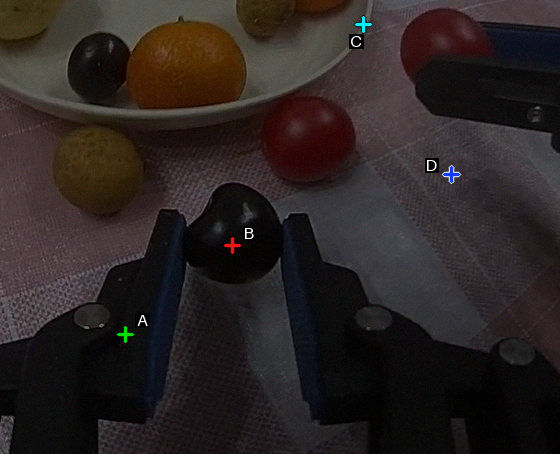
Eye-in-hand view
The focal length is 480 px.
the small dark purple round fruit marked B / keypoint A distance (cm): 4.1
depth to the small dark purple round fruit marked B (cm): 11.8
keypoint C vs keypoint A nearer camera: keypoint A
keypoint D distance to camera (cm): 18.6
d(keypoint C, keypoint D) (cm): 7.0
